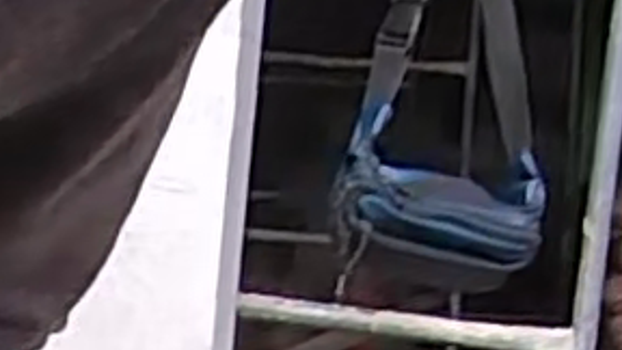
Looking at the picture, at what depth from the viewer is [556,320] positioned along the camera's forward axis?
4.587 ft

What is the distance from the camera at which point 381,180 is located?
1.29m

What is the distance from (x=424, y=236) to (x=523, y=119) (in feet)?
0.51

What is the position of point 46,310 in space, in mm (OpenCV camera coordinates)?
(-68, 35, 353)

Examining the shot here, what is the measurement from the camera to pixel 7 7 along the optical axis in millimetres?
225

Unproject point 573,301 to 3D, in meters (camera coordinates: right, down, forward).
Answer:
(0.266, 0.128, 1.388)

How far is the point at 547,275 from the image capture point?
4.714 feet

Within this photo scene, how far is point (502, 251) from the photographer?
1.35 meters

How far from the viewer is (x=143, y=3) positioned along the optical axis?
24.9cm

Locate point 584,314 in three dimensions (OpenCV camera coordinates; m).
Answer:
(0.276, 0.141, 1.379)

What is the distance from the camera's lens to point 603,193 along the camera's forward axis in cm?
137.3

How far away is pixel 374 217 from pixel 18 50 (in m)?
1.07

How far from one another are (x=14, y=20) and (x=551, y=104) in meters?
1.68

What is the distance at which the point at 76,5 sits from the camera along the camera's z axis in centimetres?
23.8

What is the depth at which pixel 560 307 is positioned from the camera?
1403 mm
